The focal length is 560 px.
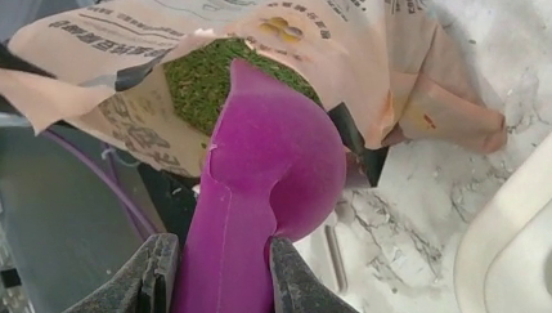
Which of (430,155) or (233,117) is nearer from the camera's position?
(233,117)

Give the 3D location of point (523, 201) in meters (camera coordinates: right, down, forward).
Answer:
(0.114, 0.021, 0.264)

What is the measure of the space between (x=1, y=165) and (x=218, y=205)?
831mm

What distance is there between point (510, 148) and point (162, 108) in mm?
219

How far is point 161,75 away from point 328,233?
0.241 m

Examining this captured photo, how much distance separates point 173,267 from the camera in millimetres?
118

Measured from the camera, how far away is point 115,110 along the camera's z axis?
251 millimetres

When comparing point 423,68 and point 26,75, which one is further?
point 423,68

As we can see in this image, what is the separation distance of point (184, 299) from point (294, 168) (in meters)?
0.075

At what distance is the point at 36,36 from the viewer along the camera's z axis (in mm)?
299

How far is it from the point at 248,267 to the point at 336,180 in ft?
0.256

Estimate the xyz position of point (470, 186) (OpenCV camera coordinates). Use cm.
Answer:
(12.6, 2.0, 37.1)

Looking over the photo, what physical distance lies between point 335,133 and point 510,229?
0.393 ft

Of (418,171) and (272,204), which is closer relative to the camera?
(272,204)

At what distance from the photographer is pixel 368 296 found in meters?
0.428

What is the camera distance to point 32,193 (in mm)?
802

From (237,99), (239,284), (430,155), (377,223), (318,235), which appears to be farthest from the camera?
(318,235)

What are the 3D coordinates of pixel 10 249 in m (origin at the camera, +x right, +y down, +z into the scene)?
(-0.427, 0.149, 0.867)

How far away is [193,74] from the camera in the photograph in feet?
0.851

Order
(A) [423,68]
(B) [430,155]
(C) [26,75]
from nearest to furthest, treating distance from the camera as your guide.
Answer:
(C) [26,75], (A) [423,68], (B) [430,155]

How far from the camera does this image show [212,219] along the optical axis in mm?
141

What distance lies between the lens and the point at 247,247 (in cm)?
13.0

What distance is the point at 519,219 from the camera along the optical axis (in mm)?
264
